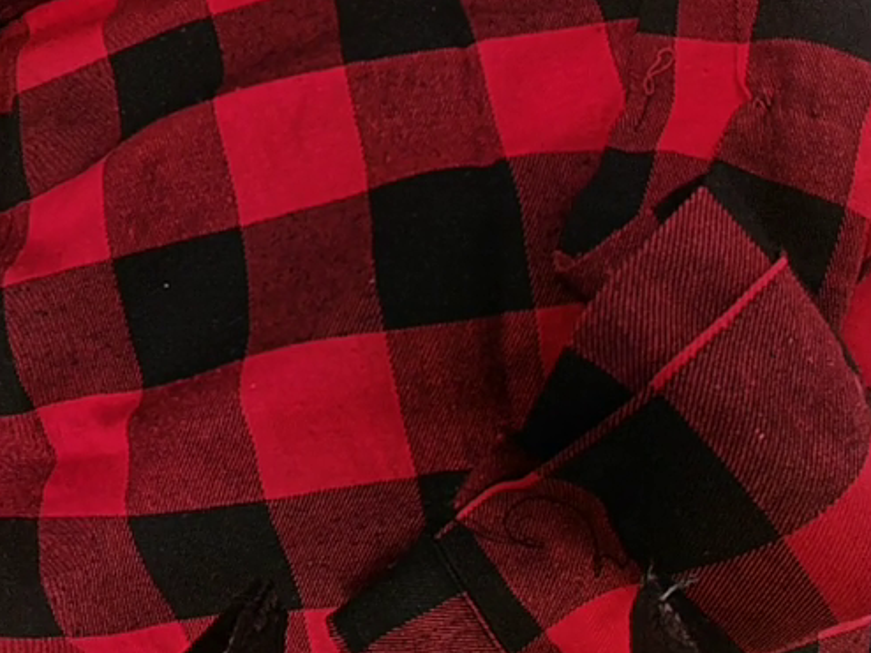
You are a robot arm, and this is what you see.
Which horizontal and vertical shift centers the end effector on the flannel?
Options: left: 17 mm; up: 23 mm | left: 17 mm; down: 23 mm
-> left: 17 mm; up: 23 mm
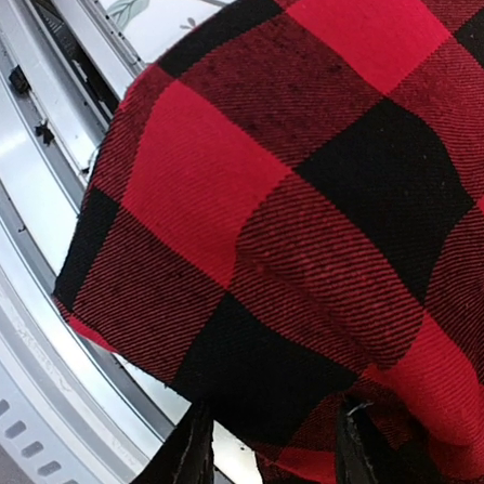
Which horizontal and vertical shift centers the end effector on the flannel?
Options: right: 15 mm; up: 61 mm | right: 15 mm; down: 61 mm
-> right: 15 mm; up: 61 mm
